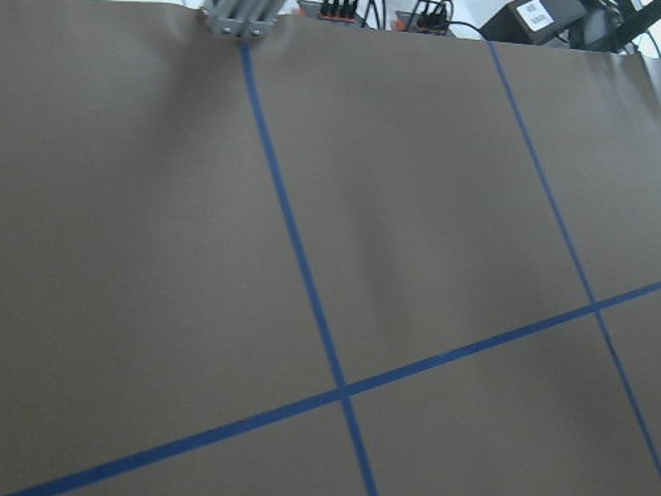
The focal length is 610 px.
How far apart are the spot at pixel column 52, row 200 and the spot at pixel column 106, row 12 in real space, point to point? 7.6 in.
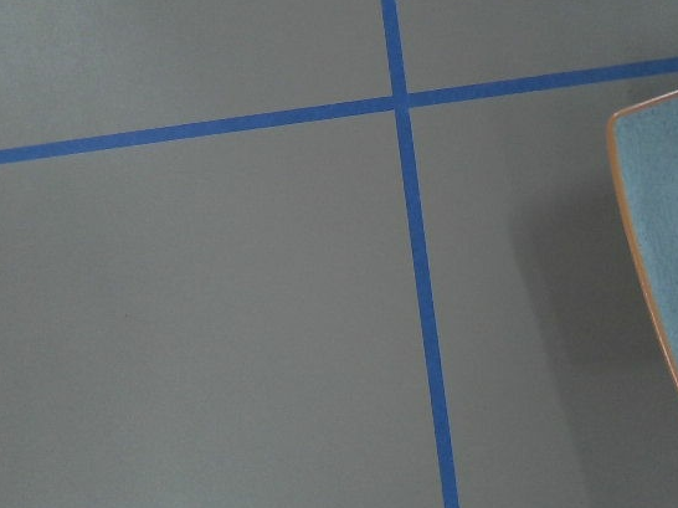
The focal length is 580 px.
How far apart are the spot at pixel column 325, row 147 and the spot at pixel column 129, row 31 in real space, point to point? 6.5 in.
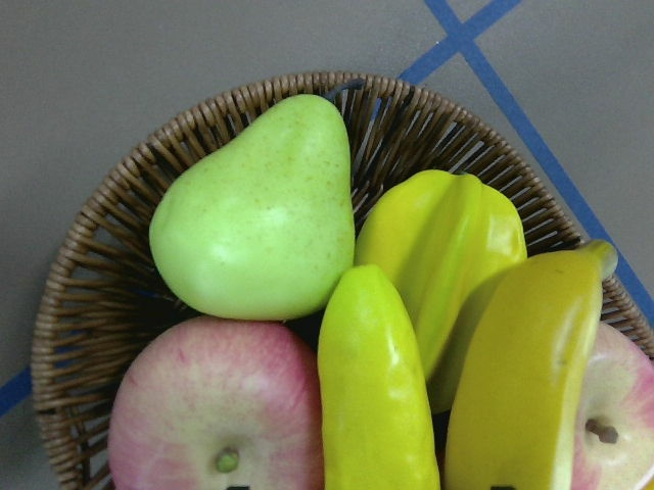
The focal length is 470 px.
How far apart are the spot at pixel column 173, row 256 and the spot at pixel column 181, row 231 in real space, point to point? 0.3 in.
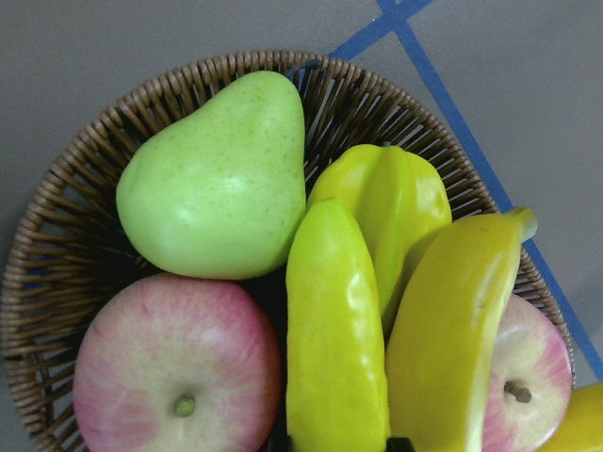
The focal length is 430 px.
How far apart are the spot at pixel column 325, row 206 and the spot at pixel column 142, row 388 in real space, point to point? 3.5 in.
